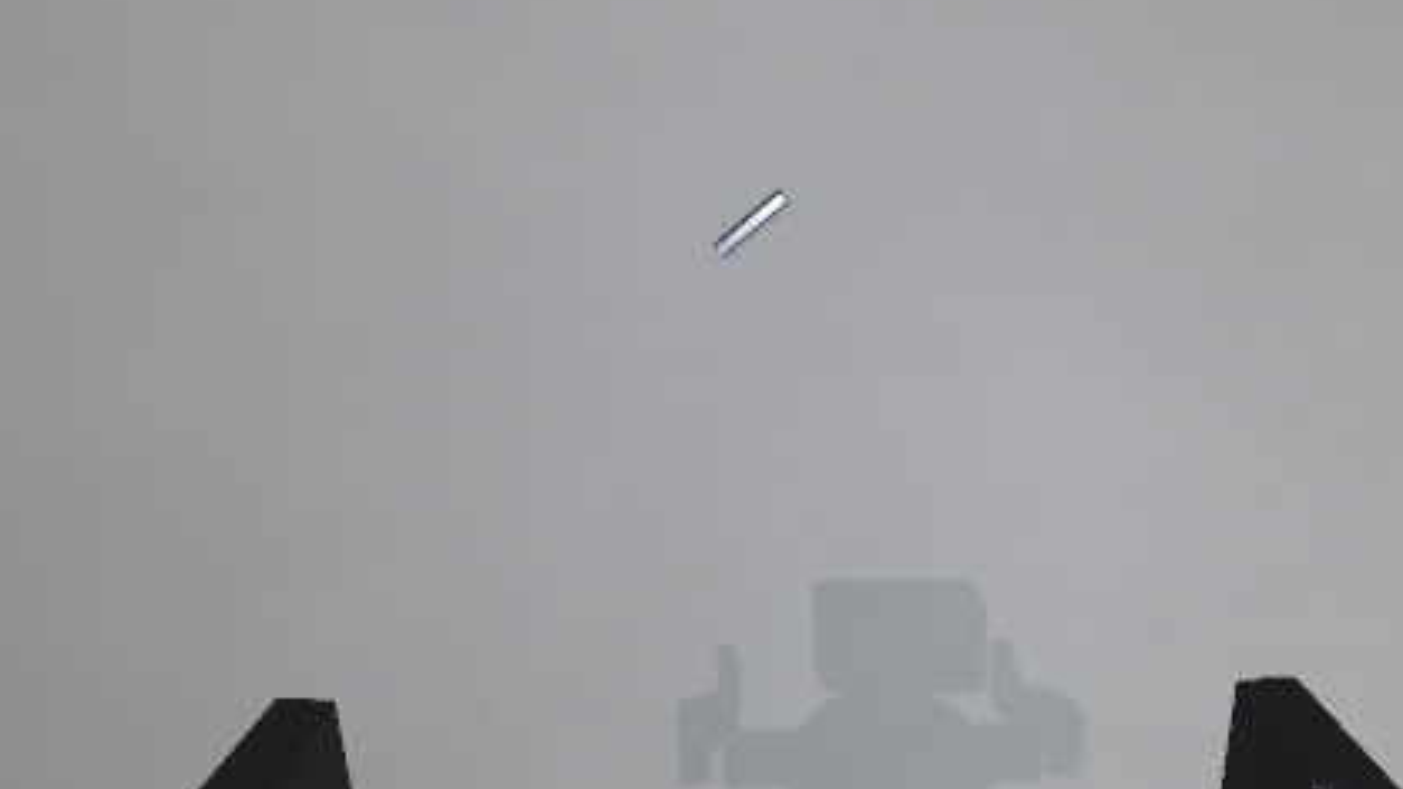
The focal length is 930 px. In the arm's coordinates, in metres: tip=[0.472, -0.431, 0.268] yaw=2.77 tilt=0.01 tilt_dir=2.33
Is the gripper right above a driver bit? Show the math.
Driver bit: pixel (750, 223)
Where the gripper would land: (768, 245)
Error right in the picture ≈ -0.007 m
Error up in the picture ≈ 0.011 m
Picture right, in the arm's axes = (cos(yaw), sin(yaw)) = (cos(2.77), sin(2.77)) = (-0.932, 0.363)
Picture up, in the arm's axes = (-sin(yaw), cos(yaw)) = (-0.363, -0.932)
Move = error right · picture right + error up · picture up = -0.007 · (-0.932, 0.363) + 0.011 · (-0.363, -0.932) = (0.003, -0.013) m
Target = tip + move = (0.472, -0.431) + (0.003, -0.013) = (0.475, -0.444) m
Length of the move = √(0.003² + (-0.013)²) = 0.013 m
Lined up (within 0.02 m)? 0.013 < 0.02, so yes
